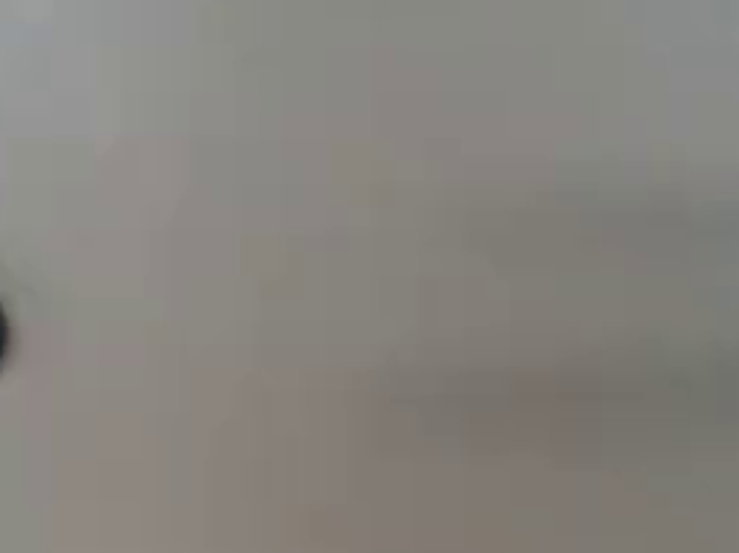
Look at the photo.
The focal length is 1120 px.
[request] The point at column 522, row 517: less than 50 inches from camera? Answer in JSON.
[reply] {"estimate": true}
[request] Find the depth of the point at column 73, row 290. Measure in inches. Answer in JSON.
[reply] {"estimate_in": 22.4}
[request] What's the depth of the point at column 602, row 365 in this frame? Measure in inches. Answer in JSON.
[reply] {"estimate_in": 23.5}
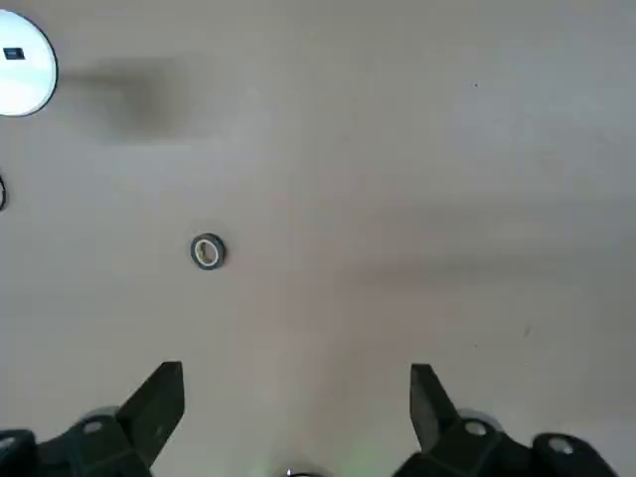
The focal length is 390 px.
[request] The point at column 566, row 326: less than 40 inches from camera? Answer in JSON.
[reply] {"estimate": true}
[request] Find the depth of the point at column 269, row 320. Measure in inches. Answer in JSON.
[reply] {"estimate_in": 24.4}
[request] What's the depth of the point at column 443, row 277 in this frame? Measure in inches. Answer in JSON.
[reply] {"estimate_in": 23.9}
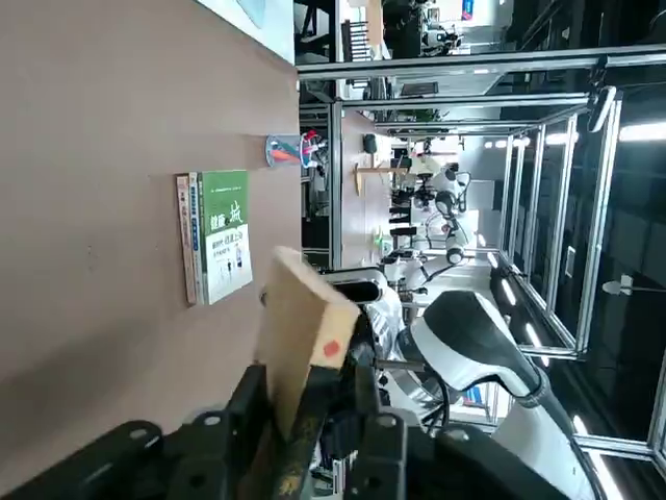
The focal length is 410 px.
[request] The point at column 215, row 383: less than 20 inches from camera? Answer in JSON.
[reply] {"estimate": false}
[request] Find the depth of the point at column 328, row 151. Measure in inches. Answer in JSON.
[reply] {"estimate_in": 74.5}
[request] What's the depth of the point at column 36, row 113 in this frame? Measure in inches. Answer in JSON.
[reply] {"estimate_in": 17.2}
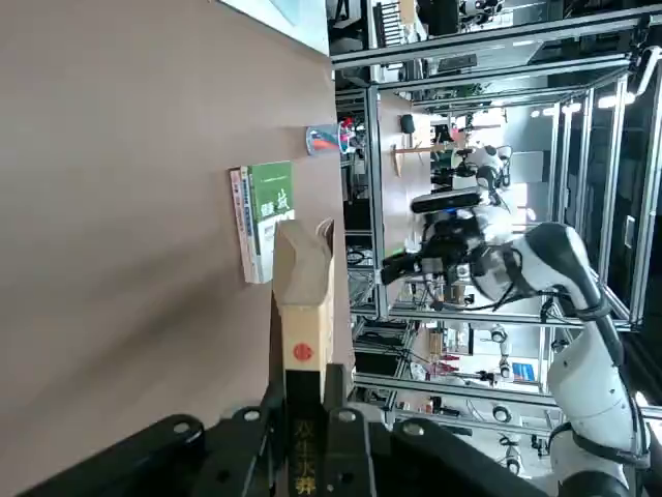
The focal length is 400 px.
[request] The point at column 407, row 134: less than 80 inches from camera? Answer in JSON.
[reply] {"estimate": false}
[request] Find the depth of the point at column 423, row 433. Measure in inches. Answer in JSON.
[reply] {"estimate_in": 4.0}
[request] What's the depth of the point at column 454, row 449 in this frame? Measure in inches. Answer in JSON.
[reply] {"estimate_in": 3.7}
